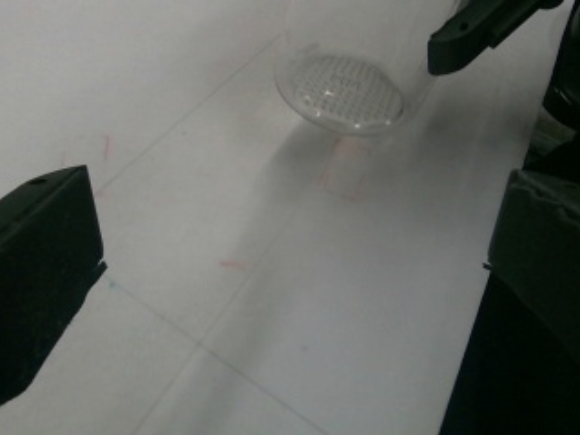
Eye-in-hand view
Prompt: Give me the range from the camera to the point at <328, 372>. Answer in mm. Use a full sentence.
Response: The camera is separated from the point at <328, 372> by 178 millimetres.

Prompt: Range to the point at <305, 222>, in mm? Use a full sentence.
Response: In this image, the depth of the point at <305, 222> is roughly 219 millimetres.

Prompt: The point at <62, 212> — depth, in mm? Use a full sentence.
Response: The distance between the lens and the point at <62, 212> is 70 millimetres.

